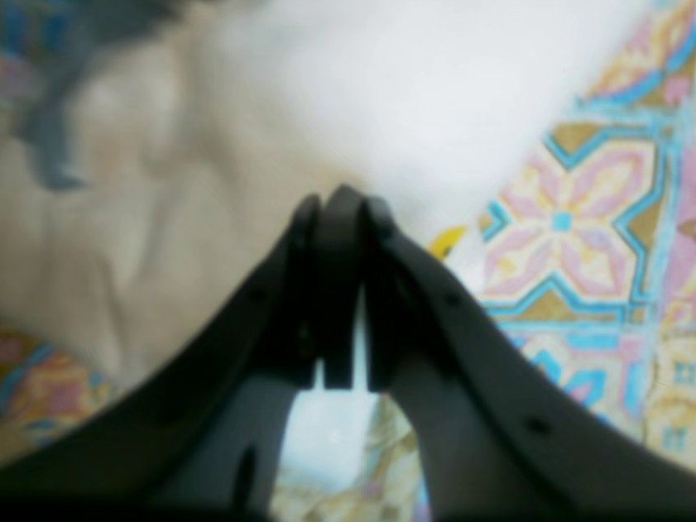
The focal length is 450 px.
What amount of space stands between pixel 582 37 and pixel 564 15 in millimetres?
11

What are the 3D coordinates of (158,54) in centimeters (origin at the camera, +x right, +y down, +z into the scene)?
(-6.9, -7.6, 16.5)

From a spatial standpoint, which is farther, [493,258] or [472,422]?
[493,258]

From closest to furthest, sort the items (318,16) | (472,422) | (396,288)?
(472,422)
(396,288)
(318,16)

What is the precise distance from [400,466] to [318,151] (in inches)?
5.14

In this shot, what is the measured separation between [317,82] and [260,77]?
21mm

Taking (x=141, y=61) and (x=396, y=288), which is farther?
(x=141, y=61)

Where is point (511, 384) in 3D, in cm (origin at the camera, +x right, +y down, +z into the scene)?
(2.3, 1.7, 6.3)

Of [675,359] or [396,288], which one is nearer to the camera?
[396,288]

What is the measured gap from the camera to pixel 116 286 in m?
0.17

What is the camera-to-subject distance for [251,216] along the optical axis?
173 millimetres

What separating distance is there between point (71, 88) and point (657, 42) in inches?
8.52

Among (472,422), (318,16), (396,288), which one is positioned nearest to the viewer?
(472,422)

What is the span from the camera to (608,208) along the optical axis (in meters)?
0.17

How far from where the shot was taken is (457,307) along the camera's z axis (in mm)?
79

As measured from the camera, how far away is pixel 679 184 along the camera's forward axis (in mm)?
173

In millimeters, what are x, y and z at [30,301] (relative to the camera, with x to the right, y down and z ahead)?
(-122, 16, 175)

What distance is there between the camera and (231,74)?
0.17m

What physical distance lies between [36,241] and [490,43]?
185 mm

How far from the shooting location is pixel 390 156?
170mm

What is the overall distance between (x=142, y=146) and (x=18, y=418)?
0.395 ft

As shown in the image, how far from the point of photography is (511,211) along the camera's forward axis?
17.3cm

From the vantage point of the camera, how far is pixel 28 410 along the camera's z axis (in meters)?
0.18
